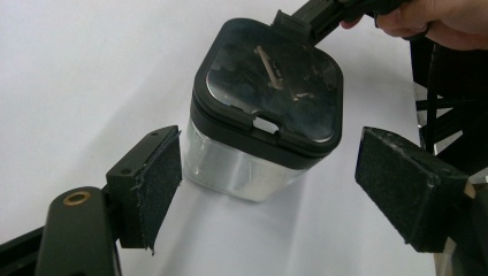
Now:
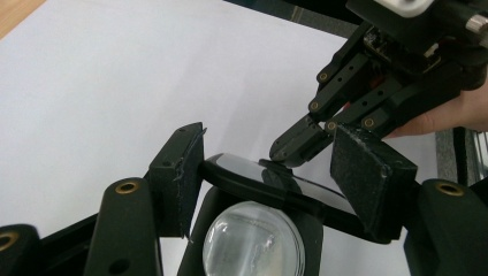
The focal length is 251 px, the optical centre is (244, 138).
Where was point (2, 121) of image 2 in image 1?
out of view
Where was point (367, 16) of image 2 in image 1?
moved
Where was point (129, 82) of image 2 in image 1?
out of view
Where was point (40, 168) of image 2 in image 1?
[13, 39]
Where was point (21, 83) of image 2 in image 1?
out of view
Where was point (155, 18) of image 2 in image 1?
out of view
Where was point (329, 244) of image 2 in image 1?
hidden
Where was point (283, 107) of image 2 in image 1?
hidden
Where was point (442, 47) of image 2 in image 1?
out of view
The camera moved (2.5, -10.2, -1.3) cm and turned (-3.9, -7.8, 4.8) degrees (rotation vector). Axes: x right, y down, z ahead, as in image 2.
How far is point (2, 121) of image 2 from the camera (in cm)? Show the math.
Match in image 1: out of view, so can't triangulate
Depth by eye: about 23.4 cm
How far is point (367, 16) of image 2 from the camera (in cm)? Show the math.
Match in image 1: it moved, so can't triangulate
Depth by eye: about 11.5 cm
